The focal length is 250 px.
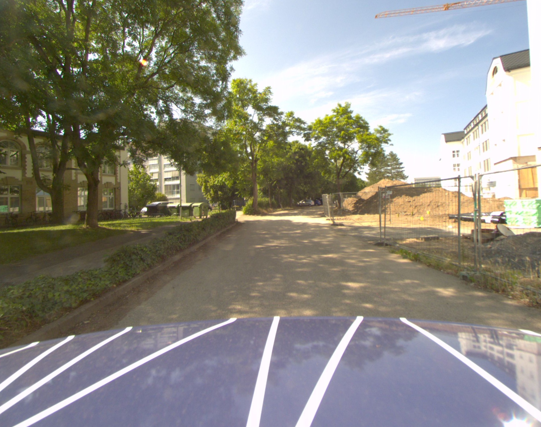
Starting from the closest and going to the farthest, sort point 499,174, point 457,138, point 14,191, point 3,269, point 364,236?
1. point 3,269
2. point 364,236
3. point 14,191
4. point 499,174
5. point 457,138

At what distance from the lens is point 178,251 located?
7.15 metres

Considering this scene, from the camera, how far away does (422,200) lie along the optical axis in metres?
20.6

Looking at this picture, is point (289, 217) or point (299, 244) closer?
point (299, 244)

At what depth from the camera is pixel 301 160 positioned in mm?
35581

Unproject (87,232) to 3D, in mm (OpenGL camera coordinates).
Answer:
(-8682, -878, -12073)

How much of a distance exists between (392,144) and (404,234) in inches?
597

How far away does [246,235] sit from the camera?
12029 mm

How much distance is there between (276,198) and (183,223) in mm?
26581

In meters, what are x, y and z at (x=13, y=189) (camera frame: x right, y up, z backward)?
(-20.34, 1.97, -20.05)

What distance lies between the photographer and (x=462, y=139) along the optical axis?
6615 cm

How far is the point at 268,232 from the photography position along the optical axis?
43.3 ft

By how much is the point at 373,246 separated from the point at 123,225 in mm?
15225

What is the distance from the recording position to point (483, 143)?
167 ft

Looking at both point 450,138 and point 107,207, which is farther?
point 450,138

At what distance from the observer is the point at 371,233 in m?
12.7

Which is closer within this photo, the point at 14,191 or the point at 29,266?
the point at 29,266

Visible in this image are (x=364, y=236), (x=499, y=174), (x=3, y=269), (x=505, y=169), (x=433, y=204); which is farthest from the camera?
(x=499, y=174)

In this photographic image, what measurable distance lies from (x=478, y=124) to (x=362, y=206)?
48.1 metres

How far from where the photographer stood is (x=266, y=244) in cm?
983

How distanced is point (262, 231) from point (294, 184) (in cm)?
2477

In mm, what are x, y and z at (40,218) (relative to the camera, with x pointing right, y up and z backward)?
(-17194, -330, -19086)

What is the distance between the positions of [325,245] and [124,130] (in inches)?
293
